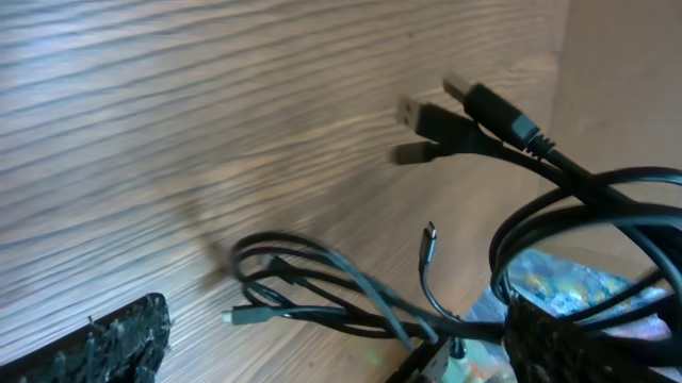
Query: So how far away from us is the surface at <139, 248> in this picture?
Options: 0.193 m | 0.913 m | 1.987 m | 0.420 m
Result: 0.193 m
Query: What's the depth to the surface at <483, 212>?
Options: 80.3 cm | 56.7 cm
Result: 56.7 cm
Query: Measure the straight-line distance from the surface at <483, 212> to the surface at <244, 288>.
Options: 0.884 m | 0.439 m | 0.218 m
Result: 0.439 m
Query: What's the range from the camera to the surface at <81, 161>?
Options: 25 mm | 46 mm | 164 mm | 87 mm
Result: 164 mm
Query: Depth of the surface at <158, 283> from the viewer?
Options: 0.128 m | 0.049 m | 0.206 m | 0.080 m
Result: 0.206 m
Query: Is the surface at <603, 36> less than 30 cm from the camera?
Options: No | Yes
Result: No
